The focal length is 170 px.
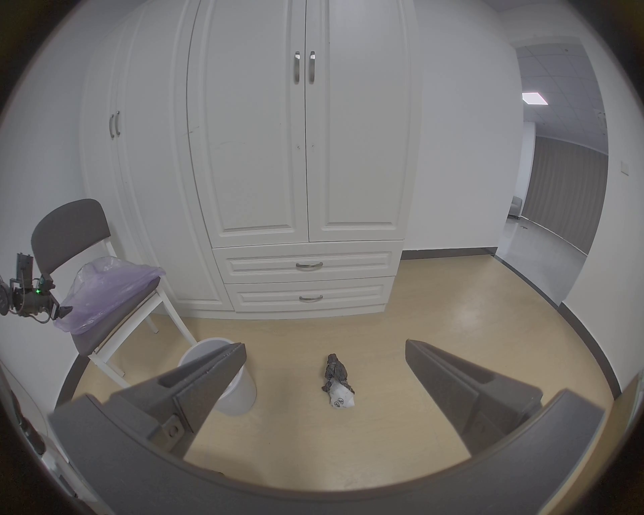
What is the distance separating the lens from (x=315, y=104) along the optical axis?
425 mm

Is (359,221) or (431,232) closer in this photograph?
(359,221)

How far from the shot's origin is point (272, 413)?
48.4 centimetres

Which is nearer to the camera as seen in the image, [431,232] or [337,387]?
[337,387]

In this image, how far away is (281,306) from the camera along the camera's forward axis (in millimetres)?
825

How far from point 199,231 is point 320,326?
70.5 centimetres

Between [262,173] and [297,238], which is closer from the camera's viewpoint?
[262,173]

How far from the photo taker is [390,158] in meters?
0.524

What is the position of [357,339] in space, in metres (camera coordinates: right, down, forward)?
(0.171, 0.389, 0.785)

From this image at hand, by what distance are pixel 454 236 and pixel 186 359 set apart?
6.407ft

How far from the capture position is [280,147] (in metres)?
0.485

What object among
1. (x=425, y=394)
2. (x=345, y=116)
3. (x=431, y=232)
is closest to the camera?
(x=345, y=116)

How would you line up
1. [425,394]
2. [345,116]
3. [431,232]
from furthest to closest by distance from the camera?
[431,232] > [425,394] > [345,116]

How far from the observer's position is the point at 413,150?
1.672 feet

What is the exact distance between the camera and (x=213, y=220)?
0.581 metres

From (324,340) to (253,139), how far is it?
85.9 centimetres

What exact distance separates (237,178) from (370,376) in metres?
0.900

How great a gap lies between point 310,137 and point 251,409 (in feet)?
3.168

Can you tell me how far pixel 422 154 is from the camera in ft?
3.238

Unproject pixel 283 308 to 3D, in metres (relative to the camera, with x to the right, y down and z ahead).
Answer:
(-0.186, 0.247, 0.831)

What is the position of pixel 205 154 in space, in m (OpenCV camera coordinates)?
(-0.390, -0.347, 0.460)

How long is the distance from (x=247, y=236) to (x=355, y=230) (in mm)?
409

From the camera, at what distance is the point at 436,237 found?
1.336 metres
